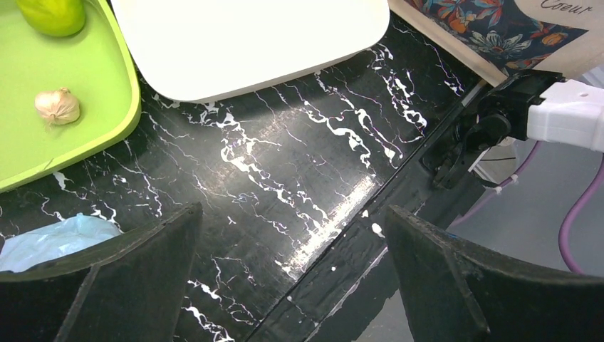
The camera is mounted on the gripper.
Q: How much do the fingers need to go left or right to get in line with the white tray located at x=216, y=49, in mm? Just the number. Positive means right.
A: -122
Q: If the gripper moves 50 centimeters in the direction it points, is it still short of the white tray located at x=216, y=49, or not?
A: No
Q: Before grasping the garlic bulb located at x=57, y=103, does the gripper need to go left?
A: Yes
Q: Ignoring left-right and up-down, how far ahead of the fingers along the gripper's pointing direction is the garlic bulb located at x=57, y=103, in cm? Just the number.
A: 24.2
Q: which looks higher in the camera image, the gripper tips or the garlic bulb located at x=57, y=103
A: The garlic bulb located at x=57, y=103
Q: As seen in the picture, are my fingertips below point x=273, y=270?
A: No
